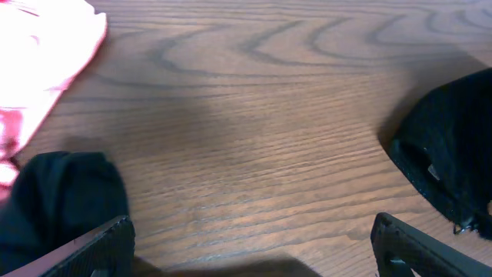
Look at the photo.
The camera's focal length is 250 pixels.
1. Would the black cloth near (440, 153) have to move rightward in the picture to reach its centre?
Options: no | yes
no
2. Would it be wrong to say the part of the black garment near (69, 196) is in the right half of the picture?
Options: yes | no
yes
